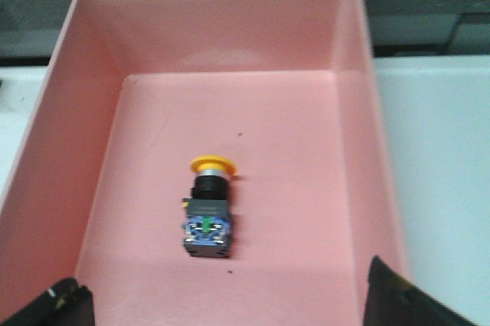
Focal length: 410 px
Tell me the distance from the viewpoint to the button at (208, 212). Answer in cm. Just the number.
32.0
Is the button at (208, 212) to the gripper's left or to its right?
left
Which side of the fingers is the pink bin at (355, 151) on, and how far over, in cm?
right: 10.0
